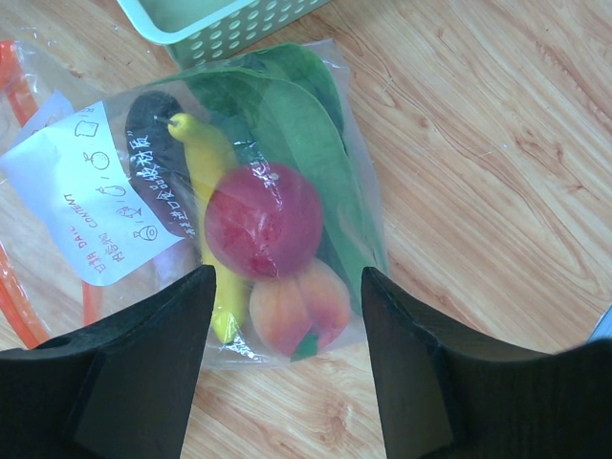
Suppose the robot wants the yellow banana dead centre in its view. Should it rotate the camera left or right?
left
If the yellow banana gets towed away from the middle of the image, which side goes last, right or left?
right
